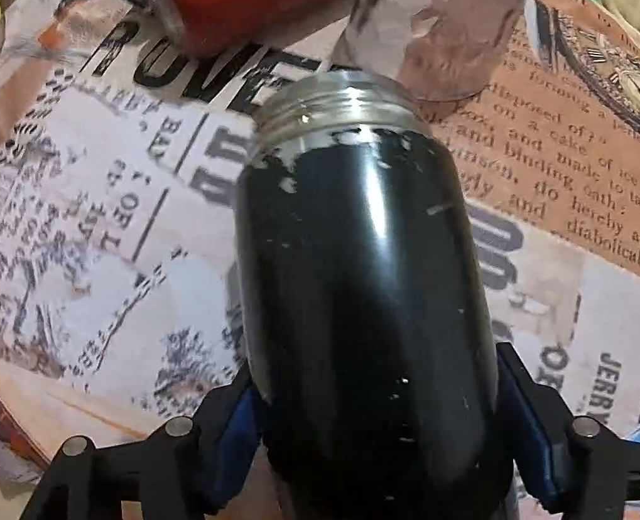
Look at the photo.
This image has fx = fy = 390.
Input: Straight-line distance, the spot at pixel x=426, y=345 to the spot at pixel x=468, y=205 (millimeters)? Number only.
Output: 86
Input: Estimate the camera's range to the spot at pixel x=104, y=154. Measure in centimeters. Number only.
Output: 15.0
